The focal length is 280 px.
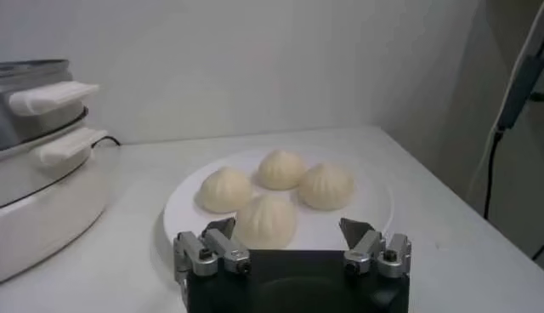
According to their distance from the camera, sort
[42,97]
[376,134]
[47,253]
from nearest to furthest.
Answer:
[42,97] < [47,253] < [376,134]

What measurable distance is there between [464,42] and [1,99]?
2.563ft

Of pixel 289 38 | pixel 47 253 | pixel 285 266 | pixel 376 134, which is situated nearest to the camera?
pixel 285 266

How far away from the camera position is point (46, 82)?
1.092 ft

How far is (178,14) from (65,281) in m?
0.504

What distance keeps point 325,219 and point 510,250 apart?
0.224 meters

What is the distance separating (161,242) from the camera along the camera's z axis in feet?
1.208

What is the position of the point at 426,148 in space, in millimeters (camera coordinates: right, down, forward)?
(382, -24, 699)

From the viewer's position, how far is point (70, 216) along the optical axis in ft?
1.192

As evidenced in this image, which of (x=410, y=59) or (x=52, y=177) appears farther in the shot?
(x=410, y=59)

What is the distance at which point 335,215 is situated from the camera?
0.384 m

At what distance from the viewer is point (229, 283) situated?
13.8 centimetres

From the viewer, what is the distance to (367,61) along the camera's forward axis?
608 millimetres

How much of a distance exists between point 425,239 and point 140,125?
62.6cm

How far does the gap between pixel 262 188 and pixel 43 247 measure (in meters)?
0.297

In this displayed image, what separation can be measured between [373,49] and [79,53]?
63.7cm

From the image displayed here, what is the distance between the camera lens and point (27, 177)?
312 mm

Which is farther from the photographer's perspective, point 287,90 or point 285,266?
point 287,90

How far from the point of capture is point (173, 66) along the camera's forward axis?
608 millimetres

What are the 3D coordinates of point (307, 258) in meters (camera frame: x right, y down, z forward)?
(0.018, 0.057, 0.159)

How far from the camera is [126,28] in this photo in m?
0.579

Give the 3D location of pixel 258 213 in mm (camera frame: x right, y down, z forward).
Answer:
(-19, 65, 330)

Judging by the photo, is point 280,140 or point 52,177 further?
point 280,140
